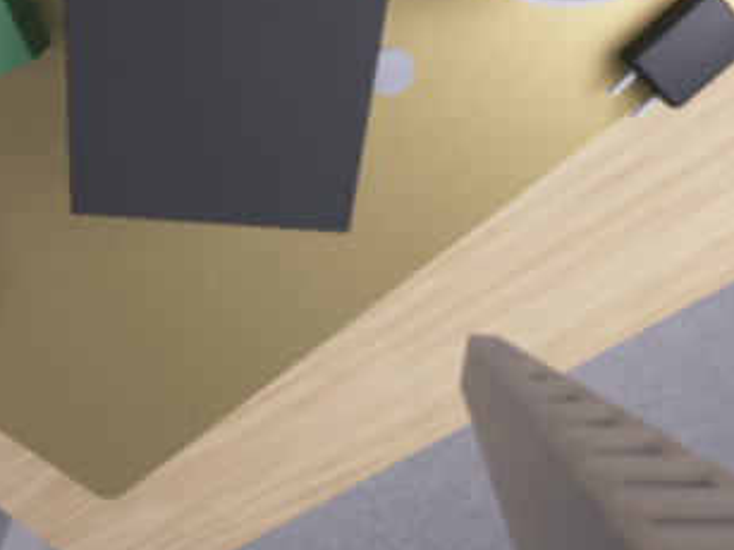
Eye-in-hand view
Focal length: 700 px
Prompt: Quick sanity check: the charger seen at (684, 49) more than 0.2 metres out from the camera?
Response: Yes.

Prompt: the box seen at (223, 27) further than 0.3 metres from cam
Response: No.

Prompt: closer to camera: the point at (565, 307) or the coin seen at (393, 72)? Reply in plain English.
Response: I'd say the coin seen at (393, 72).

